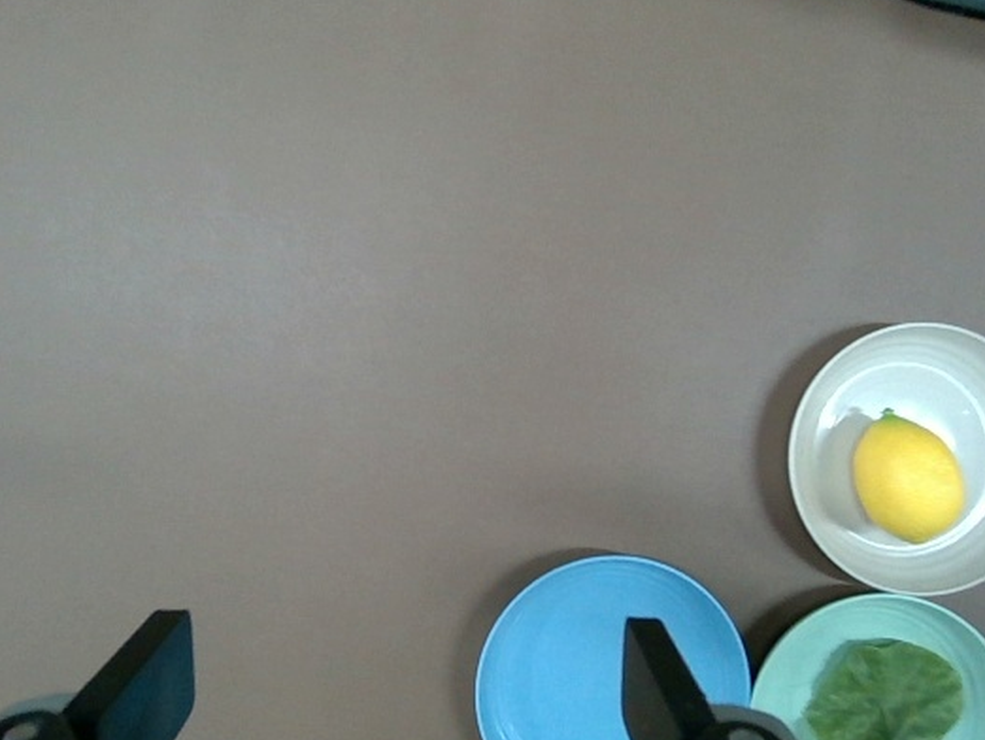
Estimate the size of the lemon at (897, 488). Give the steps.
Actual size ~ 7.0 cm
Opposite edges: (869, 517), (943, 443)
Size in the image = sqrt((943 - 869)**2 + (517 - 443)**2) = 105 px
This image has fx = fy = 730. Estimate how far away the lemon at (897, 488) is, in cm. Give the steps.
Distance = focal length * actual size / size in the image = 730 * 7.0 / 105 = 48.7 cm
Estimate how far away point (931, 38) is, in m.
0.553
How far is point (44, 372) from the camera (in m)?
0.538
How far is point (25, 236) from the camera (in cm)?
53.8
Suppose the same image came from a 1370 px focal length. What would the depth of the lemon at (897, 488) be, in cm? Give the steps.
Distance = focal length * actual size / size in the image = 1370 * 7.0 / 105 = 91.3 cm
